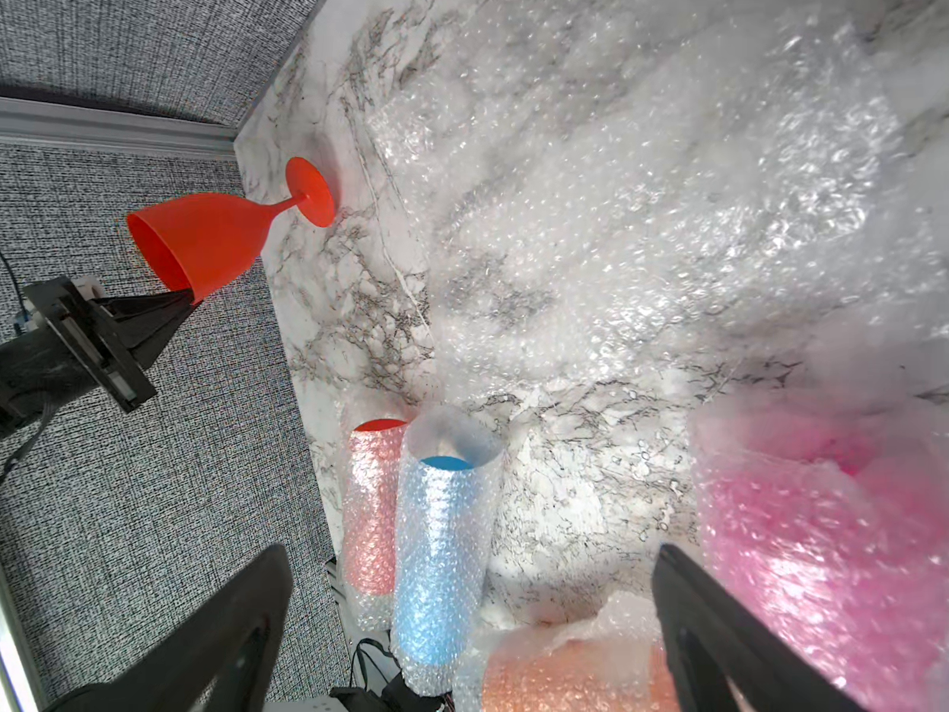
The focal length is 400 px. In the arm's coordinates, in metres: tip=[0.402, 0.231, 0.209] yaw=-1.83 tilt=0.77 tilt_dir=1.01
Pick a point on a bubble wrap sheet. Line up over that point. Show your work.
Bubble wrap sheet: pixel (592, 663)
Where the gripper would land: (706, 372)
Offset right in the picture ~ -0.031 m
Offset up in the picture ~ -0.188 m
Picture right, in the arm's axes = (cos(yaw), sin(yaw)) = (cos(-1.83), sin(-1.83)) = (-0.256, -0.967)
Picture up, in the arm's axes = (-sin(yaw), cos(yaw)) = (0.967, -0.256)
Move = offset right * picture right + offset up * picture up = -0.031 * (-0.256, -0.967) + (-0.188) * (0.967, -0.256) = (-0.174, 0.078) m
Target = tip + move = (0.402, 0.231) + (-0.174, 0.078) = (0.228, 0.309) m
Distance to move = sqrt((-0.174)**2 + 0.078**2) = 0.191 m
Lined up already (within 0.02 m)? 0.191 >= 0.02, so no
